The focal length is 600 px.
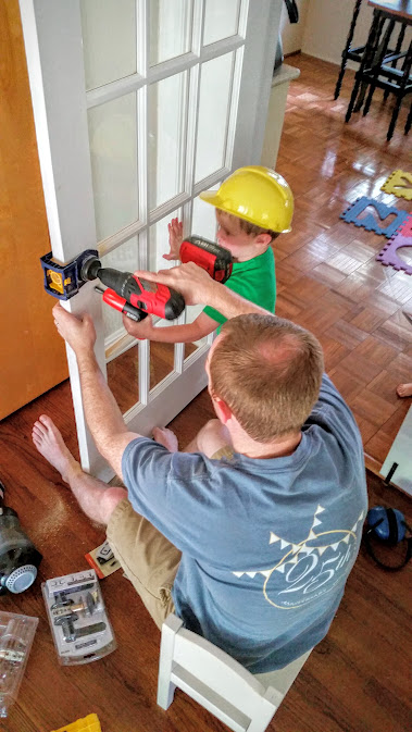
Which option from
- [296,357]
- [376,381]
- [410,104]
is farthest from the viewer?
[410,104]

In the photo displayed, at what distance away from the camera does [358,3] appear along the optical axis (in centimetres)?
380

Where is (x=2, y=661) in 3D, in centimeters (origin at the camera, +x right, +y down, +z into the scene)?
(-49, 71, 144)

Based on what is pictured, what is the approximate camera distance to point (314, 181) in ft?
11.4

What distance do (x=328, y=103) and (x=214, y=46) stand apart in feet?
10.8

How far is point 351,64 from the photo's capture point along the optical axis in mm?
4809

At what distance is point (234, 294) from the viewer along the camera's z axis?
129 cm

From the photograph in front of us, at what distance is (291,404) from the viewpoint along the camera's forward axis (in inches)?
35.4

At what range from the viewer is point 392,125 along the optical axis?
3.84m

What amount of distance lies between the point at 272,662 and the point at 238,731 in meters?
0.18

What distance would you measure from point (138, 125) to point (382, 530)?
129cm

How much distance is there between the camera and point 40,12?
0.87 meters

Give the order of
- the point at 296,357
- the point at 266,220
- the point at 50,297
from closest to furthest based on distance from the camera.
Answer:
the point at 296,357
the point at 266,220
the point at 50,297

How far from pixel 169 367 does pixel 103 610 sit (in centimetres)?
72

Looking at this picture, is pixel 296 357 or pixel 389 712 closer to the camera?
pixel 296 357

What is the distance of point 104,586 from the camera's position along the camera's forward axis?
1.60m

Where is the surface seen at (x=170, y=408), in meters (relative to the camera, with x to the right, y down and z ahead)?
(-0.12, 0.14, 1.99)

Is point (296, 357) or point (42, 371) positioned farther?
point (42, 371)

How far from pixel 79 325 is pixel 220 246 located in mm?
386

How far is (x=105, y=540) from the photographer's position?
5.56 feet

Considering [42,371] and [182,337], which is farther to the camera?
[42,371]

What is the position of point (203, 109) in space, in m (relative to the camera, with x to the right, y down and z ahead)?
(-0.01, -0.63, 1.46)

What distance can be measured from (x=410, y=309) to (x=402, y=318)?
0.08m
